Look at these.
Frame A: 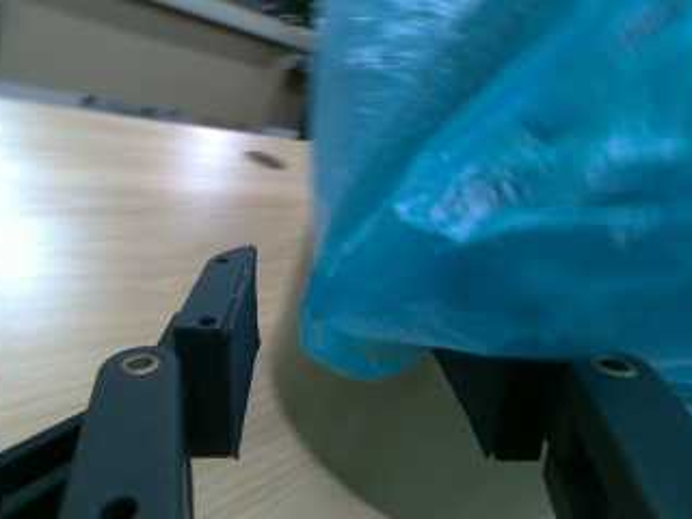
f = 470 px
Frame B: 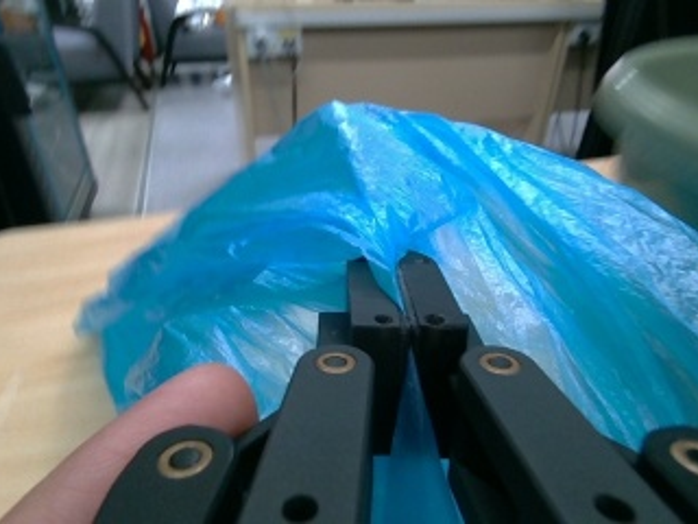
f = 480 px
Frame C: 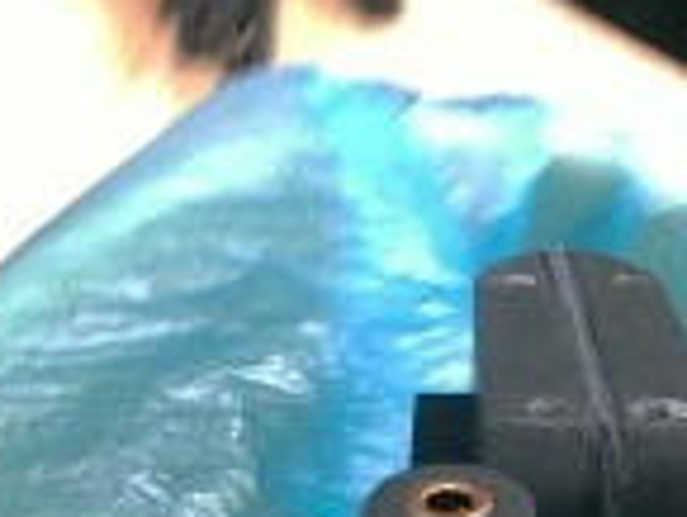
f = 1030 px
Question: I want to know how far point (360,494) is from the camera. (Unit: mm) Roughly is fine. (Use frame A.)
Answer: Around 194 millimetres.

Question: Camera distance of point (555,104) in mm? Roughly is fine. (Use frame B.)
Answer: Close to 1921 millimetres.

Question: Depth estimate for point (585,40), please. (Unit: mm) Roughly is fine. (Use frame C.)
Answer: Point (585,40) sits about 535 millimetres away.

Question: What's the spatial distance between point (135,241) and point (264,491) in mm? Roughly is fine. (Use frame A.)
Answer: Estimated: 180 millimetres.

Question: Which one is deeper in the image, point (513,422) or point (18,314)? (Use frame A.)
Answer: That's point (18,314).

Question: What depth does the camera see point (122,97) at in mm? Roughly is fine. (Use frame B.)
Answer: About 3188 millimetres.

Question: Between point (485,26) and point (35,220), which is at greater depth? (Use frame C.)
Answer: Point (485,26) is the more distant one.

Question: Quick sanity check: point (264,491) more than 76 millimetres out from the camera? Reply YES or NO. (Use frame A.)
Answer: YES.

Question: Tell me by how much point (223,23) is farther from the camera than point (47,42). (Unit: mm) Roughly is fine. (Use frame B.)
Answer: The gap is 1751 millimetres.

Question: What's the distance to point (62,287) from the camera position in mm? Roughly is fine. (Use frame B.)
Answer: Approximately 379 millimetres.

